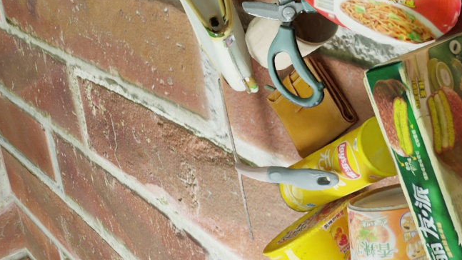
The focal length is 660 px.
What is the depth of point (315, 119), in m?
0.870
